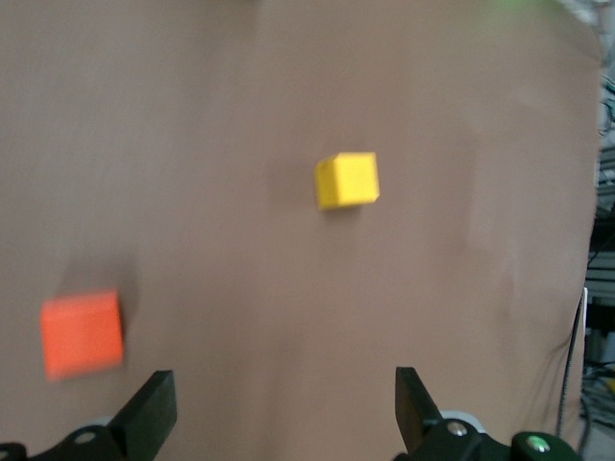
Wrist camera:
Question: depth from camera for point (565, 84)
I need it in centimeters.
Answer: 67.8 cm.

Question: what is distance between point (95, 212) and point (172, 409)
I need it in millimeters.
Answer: About 244 mm, straight-line.

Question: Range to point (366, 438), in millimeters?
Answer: That's 440 mm.

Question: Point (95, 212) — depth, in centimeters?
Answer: That's 33.0 cm.

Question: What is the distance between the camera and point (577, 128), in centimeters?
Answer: 68.5 cm or so.

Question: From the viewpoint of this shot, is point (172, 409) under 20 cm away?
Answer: Yes.

